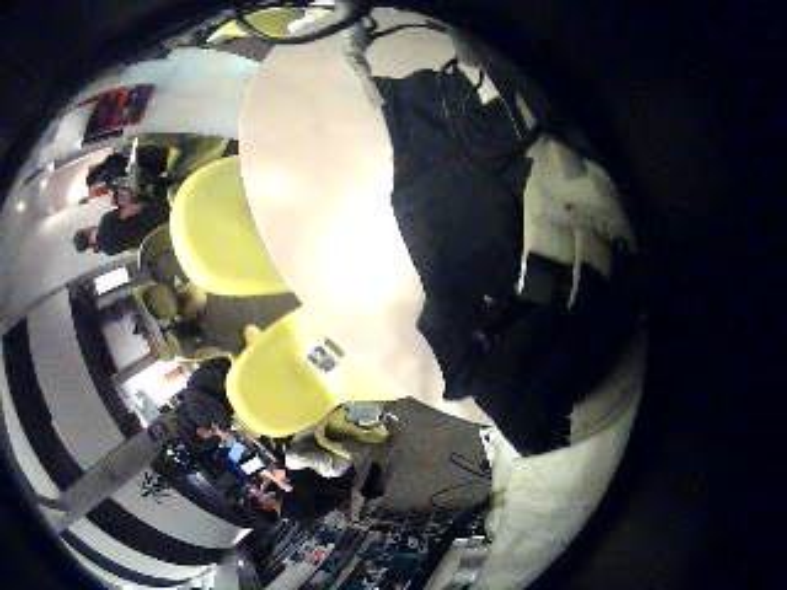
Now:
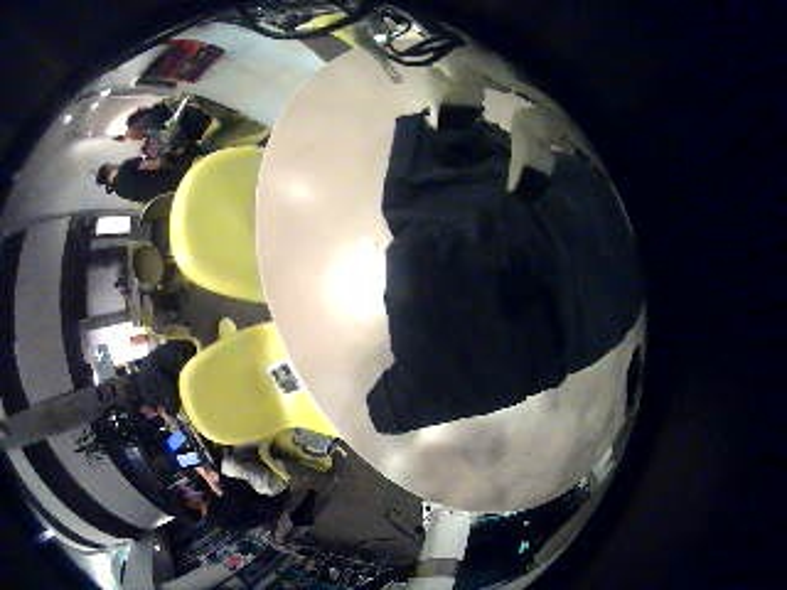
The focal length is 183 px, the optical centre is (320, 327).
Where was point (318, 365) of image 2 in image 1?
[353, 324]
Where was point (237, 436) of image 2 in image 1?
[295, 423]
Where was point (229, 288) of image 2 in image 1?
[250, 288]
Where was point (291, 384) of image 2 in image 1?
[329, 363]
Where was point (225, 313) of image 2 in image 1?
[245, 321]
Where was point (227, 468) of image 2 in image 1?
[291, 461]
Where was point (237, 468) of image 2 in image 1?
[300, 459]
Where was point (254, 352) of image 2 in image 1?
[286, 345]
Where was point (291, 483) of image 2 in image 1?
[353, 459]
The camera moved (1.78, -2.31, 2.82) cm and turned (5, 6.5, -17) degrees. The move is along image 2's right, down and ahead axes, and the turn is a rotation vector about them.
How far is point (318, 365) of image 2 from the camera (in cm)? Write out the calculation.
In image 1: (353, 324)
Lens distortion: small
Without the rotation = (353, 324) rotated by (-5, -6.5, 17) degrees = (329, 346)
Parallax in y = 346 - 365 = -19 px
Pixels from centre = 346 - 327 = 19 px
Depth = (focal length * move down - pixels from centre * move ahead) / parallax = (183 * (-2.31) - 19 * 2.82) / (-19) = (-422.73 - 53.58) / (-19) = -476.31 / (-19) = 25.1 cm
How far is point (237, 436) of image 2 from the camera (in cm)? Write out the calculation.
In image 1: (295, 423)
Lens distortion: too large to triangulate
Depth: about 62.9 cm
